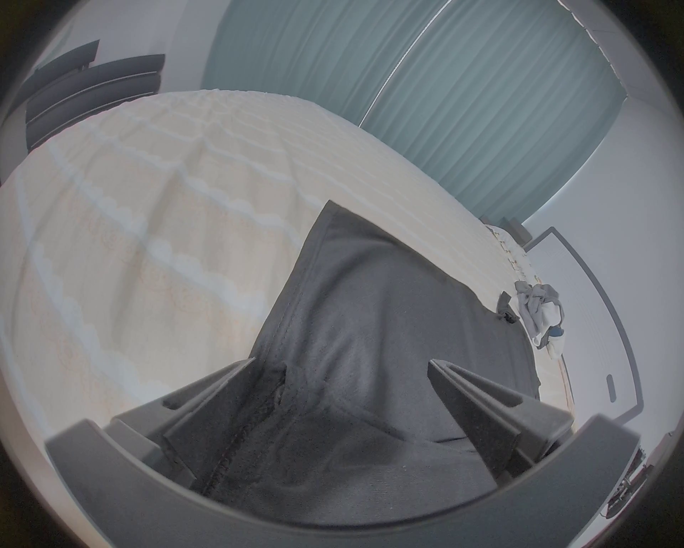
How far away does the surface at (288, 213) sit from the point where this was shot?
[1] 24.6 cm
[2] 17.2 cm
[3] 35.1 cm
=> 2
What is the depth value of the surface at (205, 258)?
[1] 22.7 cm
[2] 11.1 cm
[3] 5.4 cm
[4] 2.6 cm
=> 2
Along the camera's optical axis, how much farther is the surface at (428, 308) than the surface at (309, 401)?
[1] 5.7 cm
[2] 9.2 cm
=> 2
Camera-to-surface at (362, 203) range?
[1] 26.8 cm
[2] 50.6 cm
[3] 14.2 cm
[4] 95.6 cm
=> 1
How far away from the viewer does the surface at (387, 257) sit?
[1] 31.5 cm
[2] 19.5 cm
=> 2
